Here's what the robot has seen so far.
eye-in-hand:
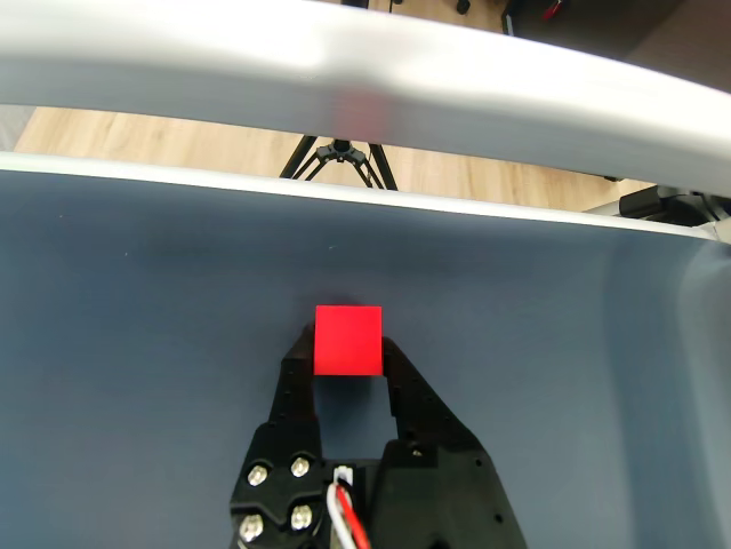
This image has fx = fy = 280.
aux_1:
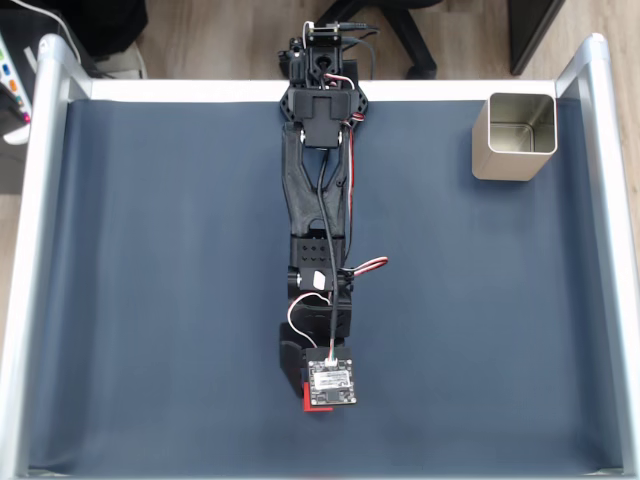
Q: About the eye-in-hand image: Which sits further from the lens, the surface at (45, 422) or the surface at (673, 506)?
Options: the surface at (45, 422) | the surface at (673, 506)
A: the surface at (673, 506)
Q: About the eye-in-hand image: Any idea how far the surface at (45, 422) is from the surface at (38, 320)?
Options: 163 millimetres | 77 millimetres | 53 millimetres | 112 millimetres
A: 53 millimetres
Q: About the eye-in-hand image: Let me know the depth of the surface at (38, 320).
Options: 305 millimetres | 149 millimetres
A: 149 millimetres
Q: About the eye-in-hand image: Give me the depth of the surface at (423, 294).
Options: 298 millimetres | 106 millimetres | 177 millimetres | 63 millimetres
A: 177 millimetres
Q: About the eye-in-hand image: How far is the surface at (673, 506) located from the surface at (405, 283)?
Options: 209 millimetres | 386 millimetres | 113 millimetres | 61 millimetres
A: 209 millimetres
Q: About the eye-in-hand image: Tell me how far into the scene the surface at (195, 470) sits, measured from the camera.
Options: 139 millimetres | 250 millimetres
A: 139 millimetres
